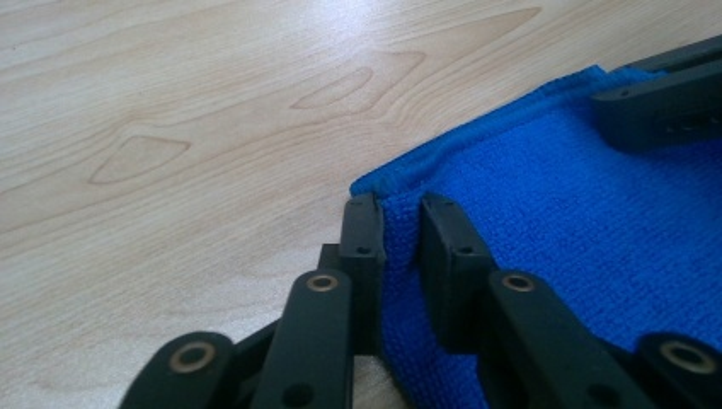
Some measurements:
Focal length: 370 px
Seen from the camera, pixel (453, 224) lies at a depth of 8.4 cm.
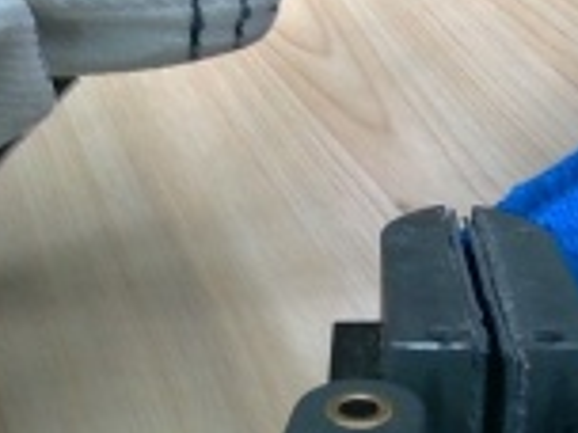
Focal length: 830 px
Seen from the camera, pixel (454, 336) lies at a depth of 7.7 cm.
